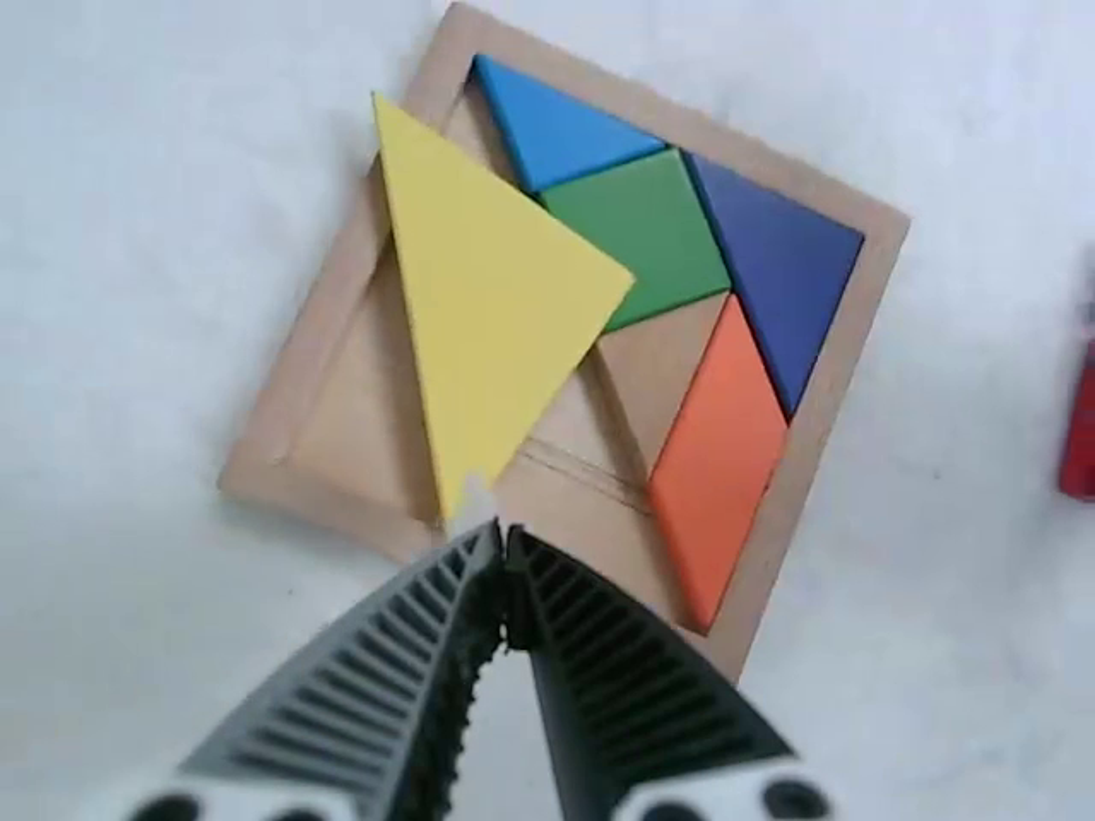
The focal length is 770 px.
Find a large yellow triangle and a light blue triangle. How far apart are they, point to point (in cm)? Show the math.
Large yellow triangle: pixel (486, 307), depth ≈ 16.3 cm
Light blue triangle: pixel (555, 125), depth ≈ 17.5 cm
Offset across the image ≈ 4.5 cm
Depth offset = 17.5 - 16.3 = 1.2 cm
Total distance = √(offset across the image² + depth offset²) = √(4.5² + 1.2²) = 4.7 cm
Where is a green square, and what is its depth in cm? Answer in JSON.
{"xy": [644, 231], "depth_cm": 17.4}
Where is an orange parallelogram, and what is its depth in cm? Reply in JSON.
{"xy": [719, 464], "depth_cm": 17.1}
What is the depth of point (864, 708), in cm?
17.6
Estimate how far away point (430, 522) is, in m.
0.161
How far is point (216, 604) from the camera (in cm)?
16.1
